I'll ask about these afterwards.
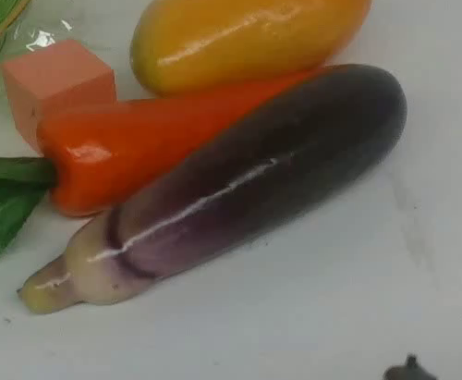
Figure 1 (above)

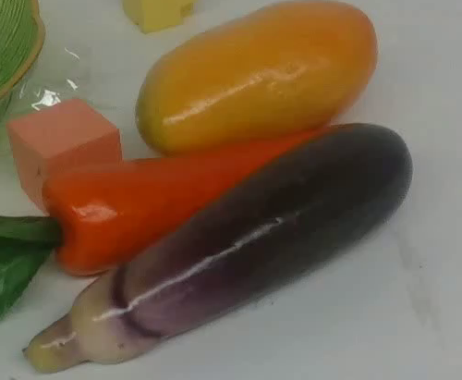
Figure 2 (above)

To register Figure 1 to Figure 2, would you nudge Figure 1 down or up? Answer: Down
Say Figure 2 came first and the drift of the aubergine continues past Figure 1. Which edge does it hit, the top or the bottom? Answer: The top
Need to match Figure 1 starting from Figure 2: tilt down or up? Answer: Down
